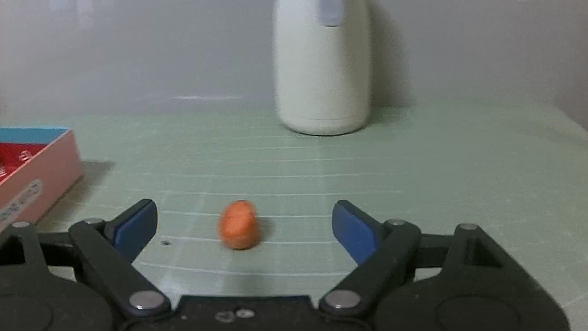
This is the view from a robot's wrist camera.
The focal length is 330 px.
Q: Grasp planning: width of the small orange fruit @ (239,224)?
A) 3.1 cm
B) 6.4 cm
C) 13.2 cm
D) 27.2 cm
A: A) 3.1 cm
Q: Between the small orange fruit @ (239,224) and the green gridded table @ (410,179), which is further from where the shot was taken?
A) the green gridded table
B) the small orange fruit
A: A) the green gridded table
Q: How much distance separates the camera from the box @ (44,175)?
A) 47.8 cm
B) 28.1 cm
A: B) 28.1 cm
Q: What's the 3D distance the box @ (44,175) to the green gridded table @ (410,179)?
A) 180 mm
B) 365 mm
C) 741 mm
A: B) 365 mm
